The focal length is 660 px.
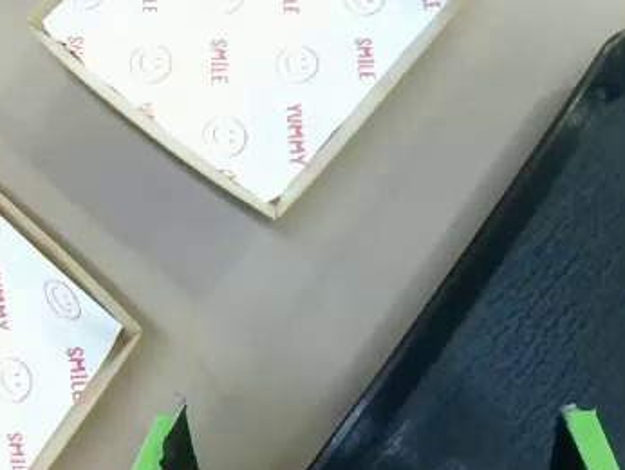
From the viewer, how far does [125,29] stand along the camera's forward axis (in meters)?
0.264

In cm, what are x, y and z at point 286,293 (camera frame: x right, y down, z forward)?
(-1.0, 2.2, 25.0)

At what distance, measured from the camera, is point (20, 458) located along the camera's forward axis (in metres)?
0.232

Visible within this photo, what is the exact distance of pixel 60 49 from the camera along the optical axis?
254 millimetres

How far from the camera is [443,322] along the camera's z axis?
0.239m

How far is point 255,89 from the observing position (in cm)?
26.3

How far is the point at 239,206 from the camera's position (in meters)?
0.255

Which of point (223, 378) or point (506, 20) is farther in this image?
point (506, 20)

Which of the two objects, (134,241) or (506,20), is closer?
(134,241)

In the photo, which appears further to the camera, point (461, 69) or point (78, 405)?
point (461, 69)

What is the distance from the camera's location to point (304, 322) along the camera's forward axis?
249 millimetres

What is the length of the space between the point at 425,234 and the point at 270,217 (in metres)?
0.062

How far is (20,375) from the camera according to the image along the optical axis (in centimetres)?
23.7

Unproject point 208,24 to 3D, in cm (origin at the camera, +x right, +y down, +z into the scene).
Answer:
(-4.5, -8.9, 26.7)

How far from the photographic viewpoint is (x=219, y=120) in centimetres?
26.0

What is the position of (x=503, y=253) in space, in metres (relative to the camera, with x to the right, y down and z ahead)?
(0.075, 0.007, 0.250)

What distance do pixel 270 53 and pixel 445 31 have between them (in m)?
0.077

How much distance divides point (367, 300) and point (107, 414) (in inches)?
4.35

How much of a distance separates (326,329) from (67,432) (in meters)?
0.107

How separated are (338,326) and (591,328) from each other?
0.104 meters

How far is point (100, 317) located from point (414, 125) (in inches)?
5.71
